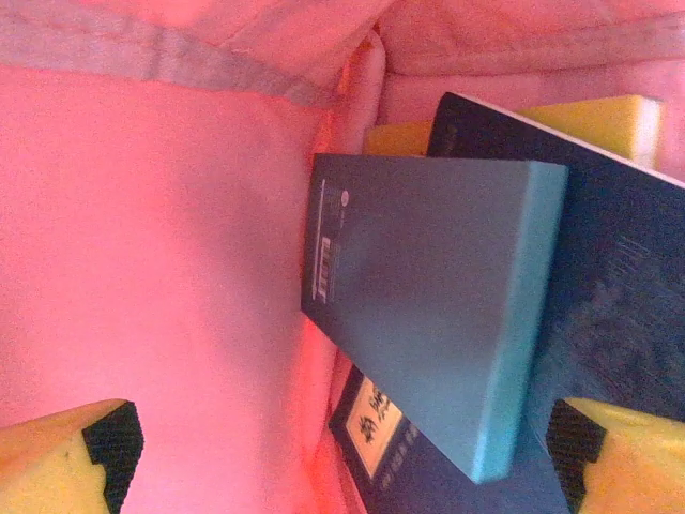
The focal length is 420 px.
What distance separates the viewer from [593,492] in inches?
3.08

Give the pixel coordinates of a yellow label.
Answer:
(375, 423)

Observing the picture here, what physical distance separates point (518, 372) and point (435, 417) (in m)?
0.035

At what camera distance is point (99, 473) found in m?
0.079

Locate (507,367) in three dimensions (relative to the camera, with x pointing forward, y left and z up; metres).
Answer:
(0.120, -0.047, -0.030)

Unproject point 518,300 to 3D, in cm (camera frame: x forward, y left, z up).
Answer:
(11.6, -4.9, -1.1)

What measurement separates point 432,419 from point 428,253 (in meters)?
0.056

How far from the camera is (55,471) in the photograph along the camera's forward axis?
68 mm

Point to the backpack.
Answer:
(161,268)

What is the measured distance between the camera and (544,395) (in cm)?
12.0

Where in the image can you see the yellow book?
[599,118]

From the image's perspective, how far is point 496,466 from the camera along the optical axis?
0.414 feet

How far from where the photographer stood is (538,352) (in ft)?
0.399

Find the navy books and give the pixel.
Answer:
(621, 289)

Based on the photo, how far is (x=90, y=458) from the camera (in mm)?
77

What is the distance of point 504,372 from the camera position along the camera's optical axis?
120 millimetres
